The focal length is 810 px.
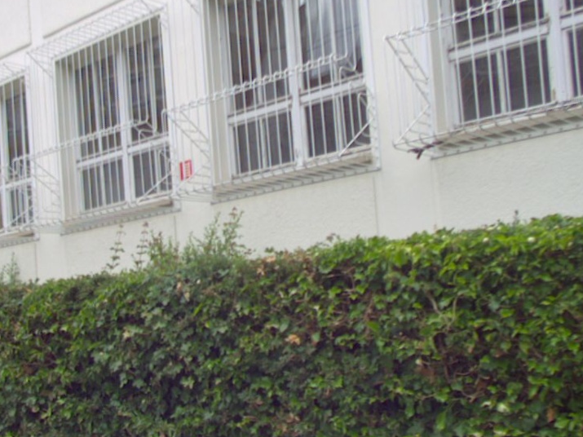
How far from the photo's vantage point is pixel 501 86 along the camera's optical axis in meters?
6.75

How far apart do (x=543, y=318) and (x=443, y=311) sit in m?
0.40

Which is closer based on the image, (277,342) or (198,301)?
(277,342)

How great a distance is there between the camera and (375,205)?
23.2 feet

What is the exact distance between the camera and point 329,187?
7364mm

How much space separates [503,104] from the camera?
675 centimetres

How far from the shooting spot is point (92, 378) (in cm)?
466

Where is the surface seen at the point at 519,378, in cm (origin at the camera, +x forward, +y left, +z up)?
(328, -86, -61)

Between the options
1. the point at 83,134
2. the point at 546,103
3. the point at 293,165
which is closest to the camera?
the point at 546,103

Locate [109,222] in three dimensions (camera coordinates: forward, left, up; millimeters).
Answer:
(8942, 2039, -43)

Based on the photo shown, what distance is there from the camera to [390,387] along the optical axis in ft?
11.6

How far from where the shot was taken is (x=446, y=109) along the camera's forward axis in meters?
6.03

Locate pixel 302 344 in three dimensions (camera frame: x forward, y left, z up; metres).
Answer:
(3.77, -0.05, -0.56)

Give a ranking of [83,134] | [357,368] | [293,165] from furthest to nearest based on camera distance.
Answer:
[83,134], [293,165], [357,368]

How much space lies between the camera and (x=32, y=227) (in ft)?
33.3

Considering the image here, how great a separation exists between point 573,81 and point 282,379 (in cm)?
369

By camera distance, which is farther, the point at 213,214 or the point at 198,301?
the point at 213,214

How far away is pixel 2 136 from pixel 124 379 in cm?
699

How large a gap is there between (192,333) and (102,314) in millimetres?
661

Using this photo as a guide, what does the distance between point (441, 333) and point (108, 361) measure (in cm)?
195

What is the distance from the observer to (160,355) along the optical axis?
173 inches

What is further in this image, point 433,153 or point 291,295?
point 433,153

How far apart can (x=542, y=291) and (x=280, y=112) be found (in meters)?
5.09
